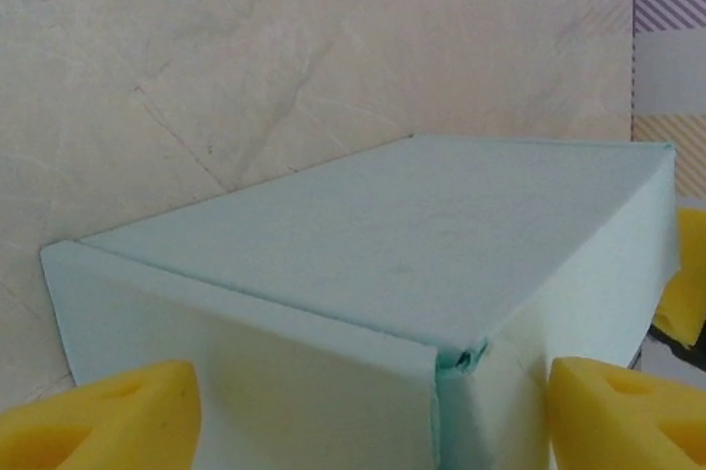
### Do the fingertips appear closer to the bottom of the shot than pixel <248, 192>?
yes

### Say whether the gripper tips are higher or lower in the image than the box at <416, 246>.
lower

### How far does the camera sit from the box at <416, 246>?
0.113 metres

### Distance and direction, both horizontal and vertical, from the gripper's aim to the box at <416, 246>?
0.009 metres right, 0.010 metres up

